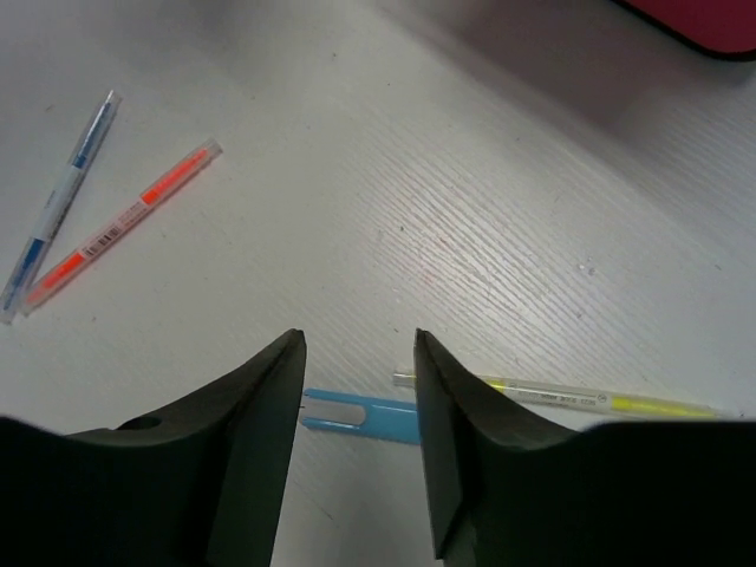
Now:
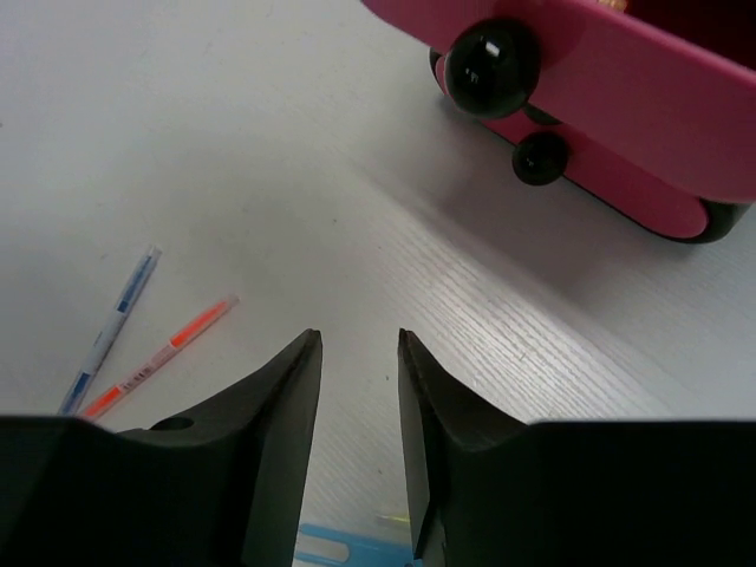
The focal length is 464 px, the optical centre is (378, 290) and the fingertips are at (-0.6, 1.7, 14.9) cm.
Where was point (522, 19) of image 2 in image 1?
out of view
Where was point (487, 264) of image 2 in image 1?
[516, 99]
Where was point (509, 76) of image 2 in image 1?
out of view
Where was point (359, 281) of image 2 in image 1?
[366, 124]
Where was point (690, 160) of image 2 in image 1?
out of view
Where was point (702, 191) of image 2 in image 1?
out of view
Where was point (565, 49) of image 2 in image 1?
out of view
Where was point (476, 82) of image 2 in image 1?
out of view
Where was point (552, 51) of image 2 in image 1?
out of view
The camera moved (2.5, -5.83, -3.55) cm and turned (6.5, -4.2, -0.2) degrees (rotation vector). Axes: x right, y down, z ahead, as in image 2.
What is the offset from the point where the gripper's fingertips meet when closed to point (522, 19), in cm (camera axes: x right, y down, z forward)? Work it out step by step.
Match in image 1: out of view, so can't triangulate
Depth by eye ≈ 14.3 cm
Right of the camera ≈ 4.5 cm
Down from the camera ≈ -8.5 cm
Offset = (right, down, depth) - fingertips = (4.5, -8.5, 14.3) - (-0.6, 1.7, 14.9) = (5.1, -10.2, -0.6) cm
Between the fingers? no
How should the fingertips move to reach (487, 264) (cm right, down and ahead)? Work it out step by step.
Match in image 1: (516, 99)
Lens distortion: small
Without the rotation = (516, 99) rotated by (-6.5, 4.2, 0.2) degrees = (548, 155)
Parallax in y = 155 - 264 = -109 px
Pixels from centre = 155 - 290 = -135 px
Depth = (focal length * move down - pixels from centre * move ahead) / parallax = (464 * (-5.83) - (-135) * (-3.55)) / (-109) = (-2705.12 - 479.25) / (-109) = -3184.37 / (-109) = 29.2 cm
Right of the camera = (x - centre x) * depth / focal length = (487 - 378) * 29.2 / 464 = 6.9 cm
Down from the camera = (y - centre y) * depth / focal length = (264 - 290) * 29.2 / 464 = -1.6 cm
Offset = (right, down, depth) - fingertips = (6.9, -1.6, 29.2) - (-0.6, 1.7, 14.9) = (7.5, -3.3, 14.3) cm
Between the fingers? no
